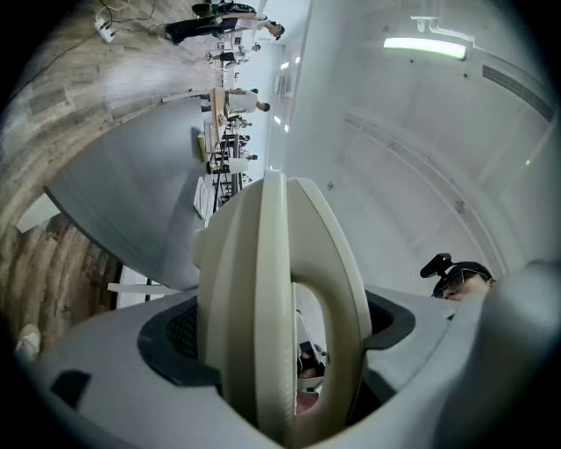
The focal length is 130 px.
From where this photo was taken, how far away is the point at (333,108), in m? approx. 2.336 meters
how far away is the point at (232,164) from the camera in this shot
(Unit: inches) approx. 46.2 inches
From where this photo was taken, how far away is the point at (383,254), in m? approx. 2.431 meters
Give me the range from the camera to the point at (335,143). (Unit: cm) approx. 307.3 centimeters
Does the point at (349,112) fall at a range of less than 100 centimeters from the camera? no
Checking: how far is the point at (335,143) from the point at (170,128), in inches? approx. 145.2 inches
